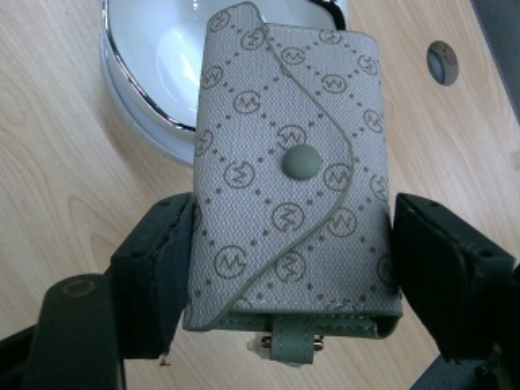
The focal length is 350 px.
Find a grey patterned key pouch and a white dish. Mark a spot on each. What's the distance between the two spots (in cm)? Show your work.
Grey patterned key pouch: pixel (290, 275), depth ≈ 8.5 cm
White dish: pixel (153, 28), depth ≈ 21.9 cm
Gap across the image ≈ 14.4 cm
Depth gap = 21.9 − 8.5 = 13.4 cm
Total distance = √(gap across the image² + depth gap²) = √(14.4² + 13.4²) = 19.7 cm
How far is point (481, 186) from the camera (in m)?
0.390
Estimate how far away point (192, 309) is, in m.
0.084
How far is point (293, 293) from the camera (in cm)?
8.4
